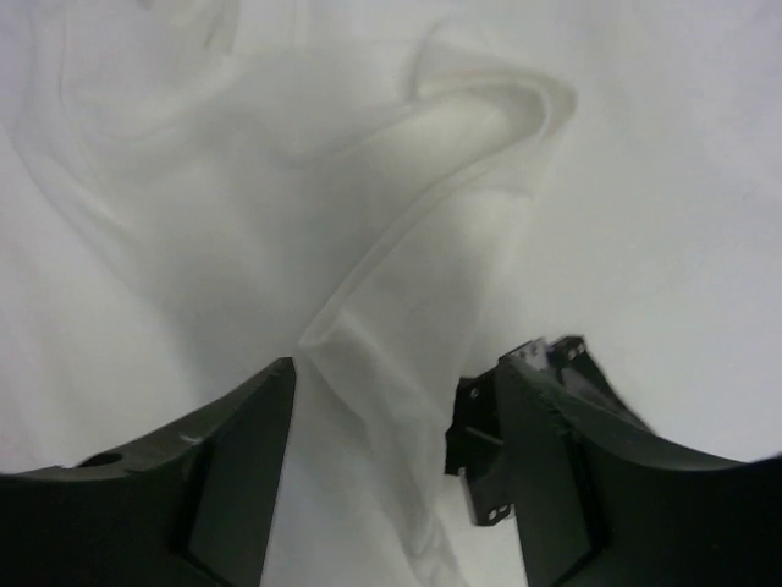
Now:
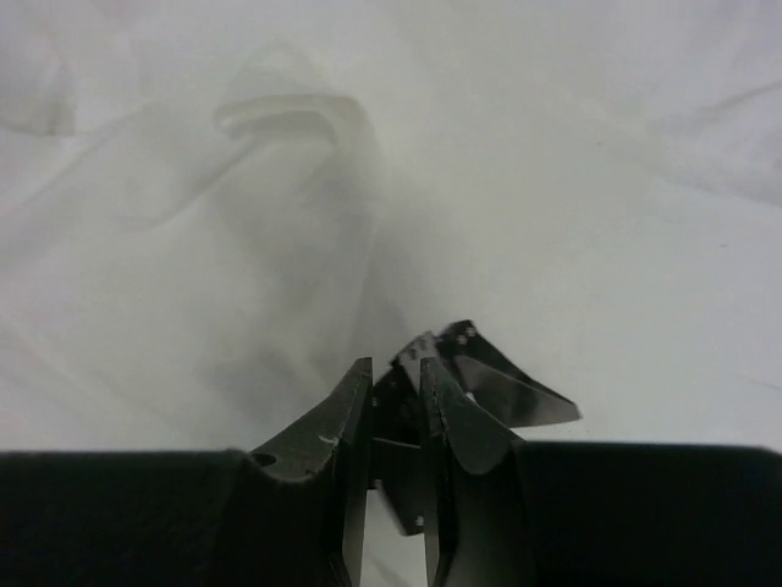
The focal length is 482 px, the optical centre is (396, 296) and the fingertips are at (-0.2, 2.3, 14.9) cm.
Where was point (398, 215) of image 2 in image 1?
[539, 217]
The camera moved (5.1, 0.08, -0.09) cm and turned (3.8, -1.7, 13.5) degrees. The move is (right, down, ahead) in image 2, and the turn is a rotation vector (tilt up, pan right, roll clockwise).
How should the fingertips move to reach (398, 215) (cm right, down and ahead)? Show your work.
Same point in image 1: (539, 217)
Lens distortion: small
With the camera's turn undone = (539, 217) rotated by (-3.8, 1.7, -13.5) degrees = (534, 216)
Disparity in x = 534 - 398 = 136 px
Pixels from centre = 534 - 396 = 138 px
Depth = (focal length × move right - pixels from centre × move ahead) / disparity = (482 × 5.1 - 138 × (-0.09)) / 136 = (2458.2 - (-12.42)) / 136 = 2470.62 / 136 = 18.2 cm
Right of the camera = (x - centre x) × depth / focal length = (398 - 396) × 18.2 / 482 = 0.1 cm
Down from the camera = (y - centre y) × depth / focal length = (215 - 296) × 18.2 / 482 = -3.1 cm
Offset = (right, down, depth) - fingertips = (0.1, -3.1, 18.2) - (-0.2, 2.3, 14.9) = (0.3, -5.4, 3.3) cm
Between the fingers? no
